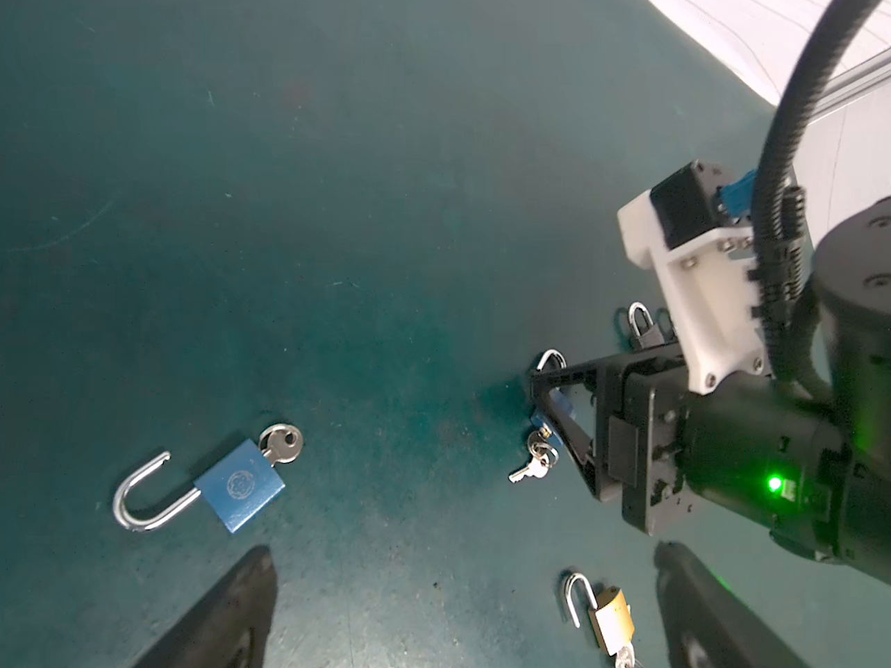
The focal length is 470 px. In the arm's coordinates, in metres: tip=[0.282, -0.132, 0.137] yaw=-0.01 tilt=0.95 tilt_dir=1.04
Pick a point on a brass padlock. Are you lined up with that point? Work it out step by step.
Brass padlock: pixel (612, 619)
Spot straight below the gripper: (279, 526)
Error right in the picture ≈ 0.195 m
Error up in the picture ≈ -0.058 m
Picture right, in the arm's axes = (cos(yaw), sin(yaw)) = (cos(-0.01), sin(-0.01)) = (1.000, -0.010)
Picture up, in the arm's axes = (-sin(yaw), cos(yaw)) = (0.010, 1.000)
Move = error right × picture right + error up × picture up = 0.195 × (1.000, -0.010) + (-0.058) × (0.010, 1.000) = (0.194, -0.060) m
Goal = tip + move = (0.282, -0.132) + (0.194, -0.060) = (0.476, -0.192) m
Length of the move = √(0.194² + (-0.060)²) = 0.203 m
Lined up (within 0.02 m)? 0.203 ≥ 0.02, so no
